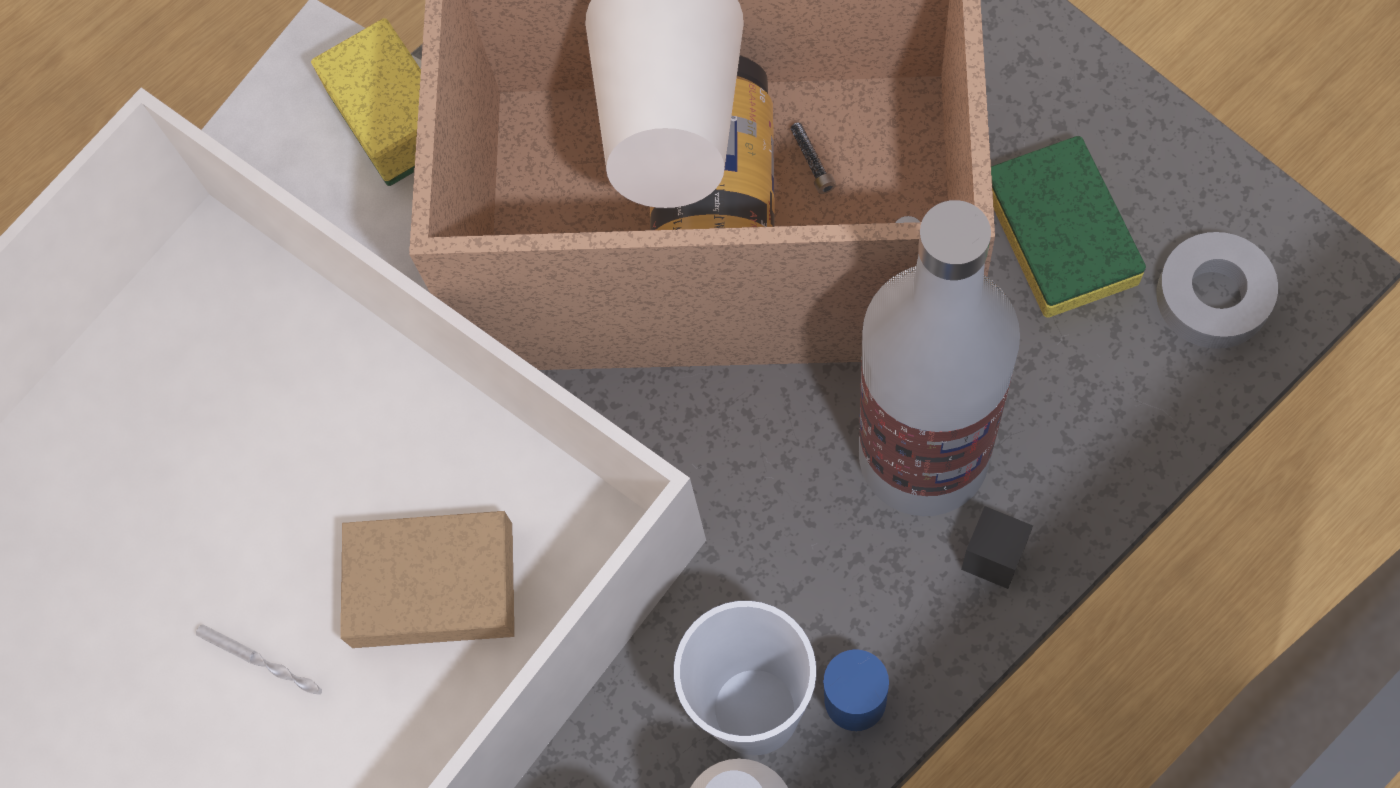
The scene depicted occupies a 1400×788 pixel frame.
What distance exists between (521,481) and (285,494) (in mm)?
142

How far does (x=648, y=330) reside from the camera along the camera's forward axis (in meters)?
1.01

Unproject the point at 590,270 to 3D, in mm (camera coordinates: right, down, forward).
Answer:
(-58, -65, 933)

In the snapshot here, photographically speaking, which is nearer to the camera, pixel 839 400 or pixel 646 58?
pixel 646 58

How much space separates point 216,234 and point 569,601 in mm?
333

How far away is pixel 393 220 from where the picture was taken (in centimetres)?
111.3

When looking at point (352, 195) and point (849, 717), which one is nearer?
point (849, 717)

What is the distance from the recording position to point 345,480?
41.40 inches

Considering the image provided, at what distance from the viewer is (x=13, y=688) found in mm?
1023

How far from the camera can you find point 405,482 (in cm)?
104.8

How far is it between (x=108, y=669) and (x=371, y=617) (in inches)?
6.45

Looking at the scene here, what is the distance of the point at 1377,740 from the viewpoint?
555 mm

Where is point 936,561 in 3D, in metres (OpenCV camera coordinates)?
(0.135, 0.096, 1.012)

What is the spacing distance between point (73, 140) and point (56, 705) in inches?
52.33

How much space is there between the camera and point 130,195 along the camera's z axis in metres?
1.06

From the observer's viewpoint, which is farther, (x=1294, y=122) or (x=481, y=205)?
(x=1294, y=122)

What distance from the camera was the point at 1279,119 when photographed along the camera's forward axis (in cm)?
207.3
